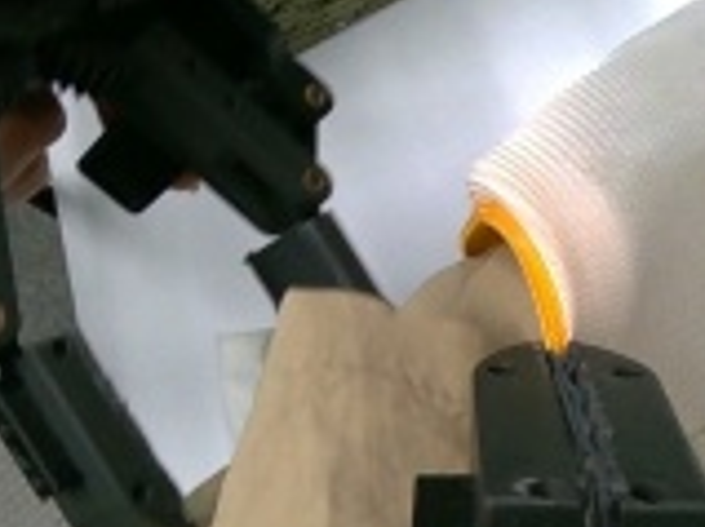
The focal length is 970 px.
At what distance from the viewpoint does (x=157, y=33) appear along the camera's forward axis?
0.634 feet

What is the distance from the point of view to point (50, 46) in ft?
0.579

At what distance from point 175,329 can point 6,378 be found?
17.2 cm

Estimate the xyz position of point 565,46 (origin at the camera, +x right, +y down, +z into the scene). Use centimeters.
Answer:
(7.1, -7.1, 32.0)

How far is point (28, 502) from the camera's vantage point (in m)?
0.443

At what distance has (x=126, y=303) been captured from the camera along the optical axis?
33.8cm

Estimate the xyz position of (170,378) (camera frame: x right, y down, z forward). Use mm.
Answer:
(-57, 38, 315)

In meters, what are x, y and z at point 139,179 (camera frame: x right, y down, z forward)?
(-0.045, -0.017, 0.215)

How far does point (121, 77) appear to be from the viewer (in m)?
0.192

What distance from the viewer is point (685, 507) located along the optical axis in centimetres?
7.5

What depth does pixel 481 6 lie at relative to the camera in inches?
13.59

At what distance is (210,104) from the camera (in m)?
0.193

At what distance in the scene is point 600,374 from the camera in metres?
0.105
